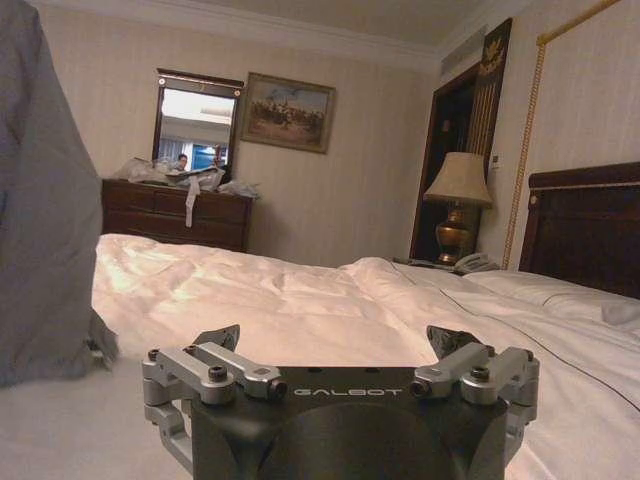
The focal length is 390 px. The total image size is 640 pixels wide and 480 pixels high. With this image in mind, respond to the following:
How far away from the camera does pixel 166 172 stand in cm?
320.1

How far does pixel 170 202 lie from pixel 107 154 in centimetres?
95.2

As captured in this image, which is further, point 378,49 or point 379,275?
point 378,49

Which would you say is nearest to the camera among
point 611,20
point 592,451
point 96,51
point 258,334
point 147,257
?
point 592,451

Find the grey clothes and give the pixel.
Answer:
[40, 200]

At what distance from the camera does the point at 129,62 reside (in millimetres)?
3473

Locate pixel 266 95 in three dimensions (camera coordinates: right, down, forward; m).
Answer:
(-0.455, -1.372, 3.628)

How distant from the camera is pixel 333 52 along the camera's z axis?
366.5 centimetres

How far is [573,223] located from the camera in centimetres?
179.2

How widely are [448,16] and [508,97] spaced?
1109 mm

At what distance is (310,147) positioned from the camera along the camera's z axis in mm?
3728

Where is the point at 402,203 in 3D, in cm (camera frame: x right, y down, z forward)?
(86.6, -39.3, 390.0)

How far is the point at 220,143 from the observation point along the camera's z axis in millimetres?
3587

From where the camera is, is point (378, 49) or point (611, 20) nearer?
point (611, 20)

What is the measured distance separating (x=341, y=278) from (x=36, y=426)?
125.4 centimetres

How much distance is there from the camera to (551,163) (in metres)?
2.053

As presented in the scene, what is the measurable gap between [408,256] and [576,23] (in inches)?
93.35

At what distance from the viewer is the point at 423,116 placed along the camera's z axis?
3.832 meters
